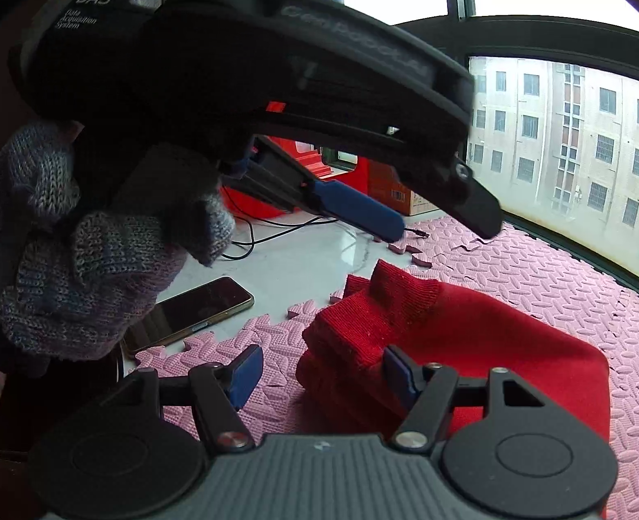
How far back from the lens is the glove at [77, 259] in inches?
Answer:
2.5 inches.
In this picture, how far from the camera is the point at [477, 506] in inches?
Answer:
1.3 inches.
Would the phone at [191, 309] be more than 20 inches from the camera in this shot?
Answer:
No.
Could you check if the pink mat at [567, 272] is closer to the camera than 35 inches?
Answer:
Yes.
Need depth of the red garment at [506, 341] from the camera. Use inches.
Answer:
6.8 inches.
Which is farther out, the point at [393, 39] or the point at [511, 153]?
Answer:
The point at [511, 153].
